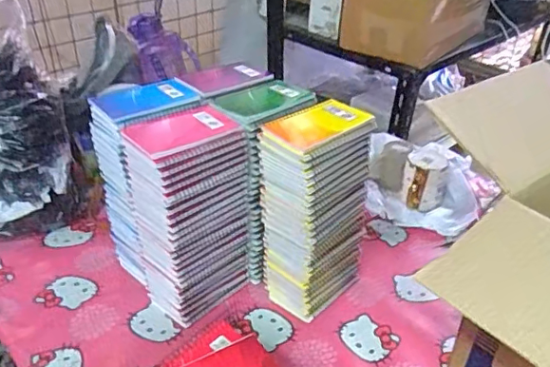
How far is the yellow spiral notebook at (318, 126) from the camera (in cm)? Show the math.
Edges: (262, 132), (374, 118)
Physical size ~ 15.1 cm
Size in pixels = sqrt((374 - 262)**2 + (132 - 118)**2) = 113 px
Focal length ~ 530 px
Depth = focal length * physical size / size in pixels = 530 * 15.1 / 113 = 70.8 cm
